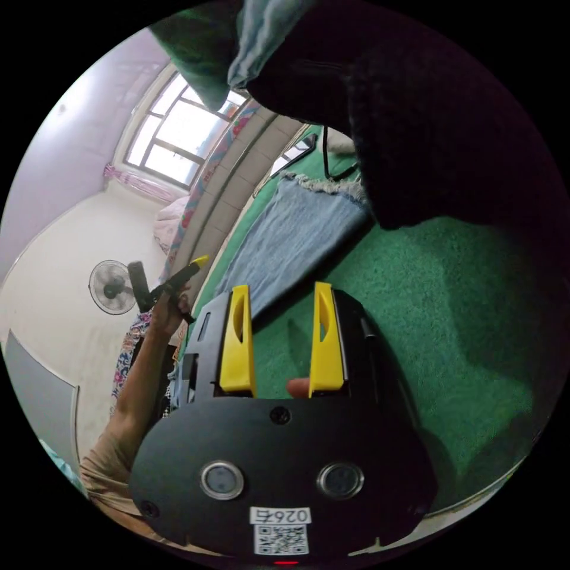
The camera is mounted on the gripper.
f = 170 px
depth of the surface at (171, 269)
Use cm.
163.8 cm.

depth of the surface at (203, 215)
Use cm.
135.0 cm.

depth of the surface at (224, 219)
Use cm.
143.4 cm.

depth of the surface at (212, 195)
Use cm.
124.2 cm.

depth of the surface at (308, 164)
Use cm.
36.0 cm.

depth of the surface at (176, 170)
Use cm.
252.4 cm.

